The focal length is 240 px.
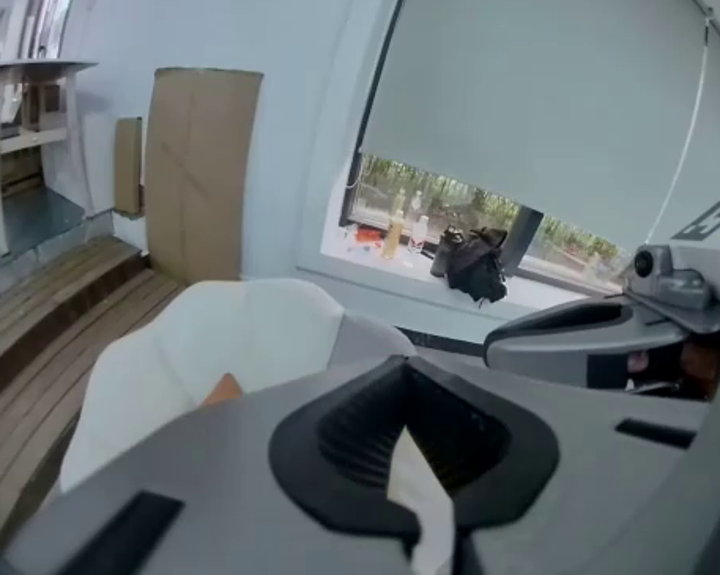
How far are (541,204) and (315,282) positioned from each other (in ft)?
3.708

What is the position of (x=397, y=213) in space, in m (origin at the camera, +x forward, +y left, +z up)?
(0.983, -0.159, 0.320)

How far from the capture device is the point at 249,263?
1.087 metres

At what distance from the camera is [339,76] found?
1.958 ft

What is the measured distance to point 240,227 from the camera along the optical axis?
38.38 inches

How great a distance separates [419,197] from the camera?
44.62 inches

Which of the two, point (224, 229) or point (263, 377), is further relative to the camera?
point (224, 229)

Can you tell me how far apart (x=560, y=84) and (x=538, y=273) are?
3.363 feet

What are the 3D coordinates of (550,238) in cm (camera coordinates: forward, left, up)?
(111.9, -113.3, 26.0)

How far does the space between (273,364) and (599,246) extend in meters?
1.877

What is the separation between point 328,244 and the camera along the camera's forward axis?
1.020 meters

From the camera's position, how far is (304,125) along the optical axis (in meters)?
0.723

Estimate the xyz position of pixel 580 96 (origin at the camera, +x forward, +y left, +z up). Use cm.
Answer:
(55.2, -95.3, 82.1)

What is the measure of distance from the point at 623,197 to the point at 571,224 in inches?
14.77

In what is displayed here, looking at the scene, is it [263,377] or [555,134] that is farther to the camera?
[555,134]

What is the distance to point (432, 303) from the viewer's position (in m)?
1.034

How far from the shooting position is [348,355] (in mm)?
633

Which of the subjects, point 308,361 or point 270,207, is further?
point 270,207

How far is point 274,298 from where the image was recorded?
628mm

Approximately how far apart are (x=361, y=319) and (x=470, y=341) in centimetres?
75.4

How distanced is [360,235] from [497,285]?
664mm
